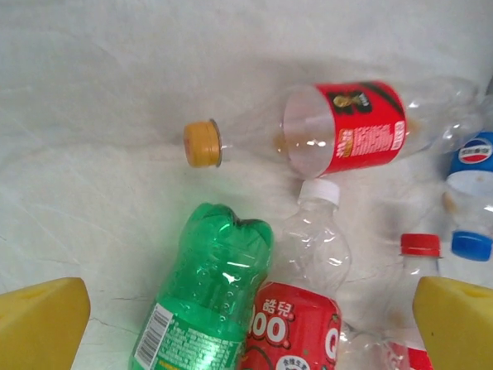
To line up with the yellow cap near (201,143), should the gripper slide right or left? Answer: Left.
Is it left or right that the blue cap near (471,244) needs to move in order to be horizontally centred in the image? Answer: Left.
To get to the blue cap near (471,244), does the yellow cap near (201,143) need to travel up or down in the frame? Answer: Down.
